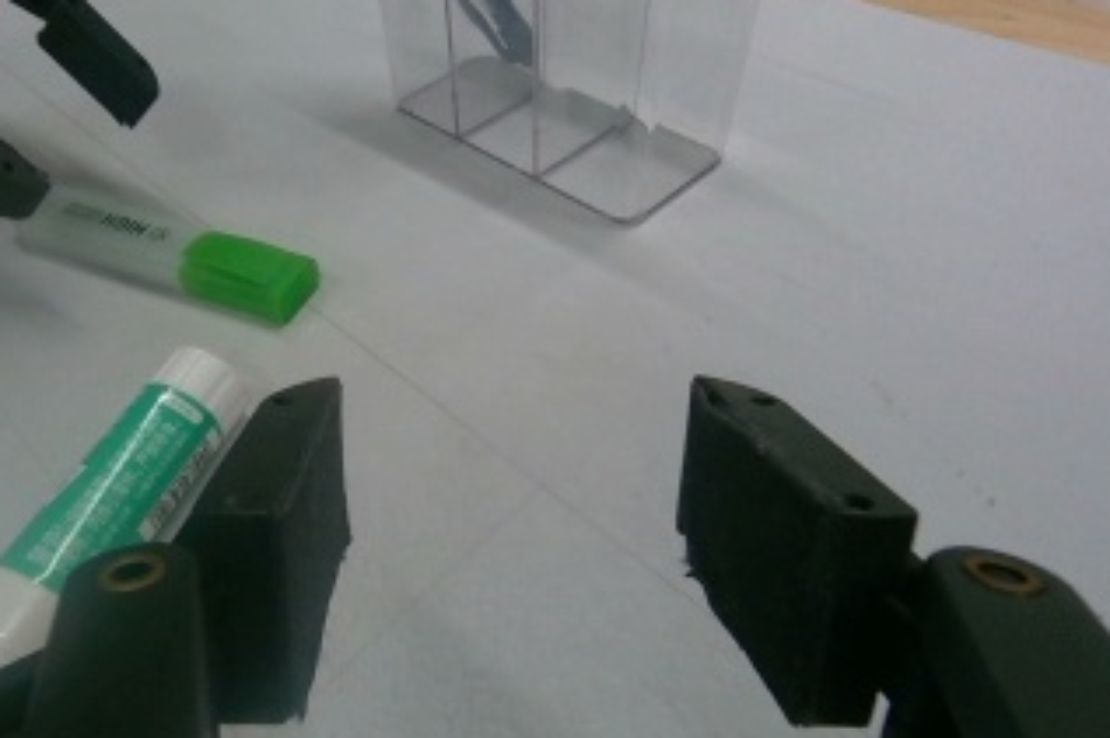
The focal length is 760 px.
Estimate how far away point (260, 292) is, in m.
0.24
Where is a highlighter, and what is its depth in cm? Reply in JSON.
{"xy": [99, 232], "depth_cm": 26.0}
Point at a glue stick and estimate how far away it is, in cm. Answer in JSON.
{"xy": [110, 508], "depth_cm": 17.6}
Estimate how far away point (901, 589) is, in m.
0.07
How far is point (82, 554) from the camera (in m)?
0.17
